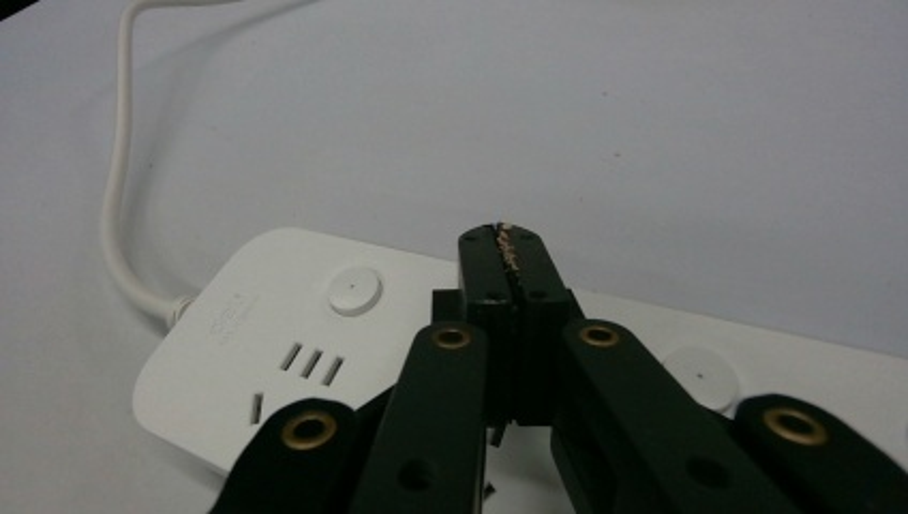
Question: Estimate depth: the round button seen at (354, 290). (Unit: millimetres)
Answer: Along the camera's viewing axis, the round button seen at (354, 290) is 128 mm out.

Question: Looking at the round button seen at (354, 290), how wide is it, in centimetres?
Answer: The round button seen at (354, 290) is approximately 1.5 cm in width.

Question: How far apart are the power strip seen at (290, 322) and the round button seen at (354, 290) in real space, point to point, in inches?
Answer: From the power strip seen at (290, 322) to the round button seen at (354, 290) it is 0.8 in.

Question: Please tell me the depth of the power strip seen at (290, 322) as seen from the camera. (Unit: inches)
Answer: The power strip seen at (290, 322) has a depth from the camera of 5.0 in.

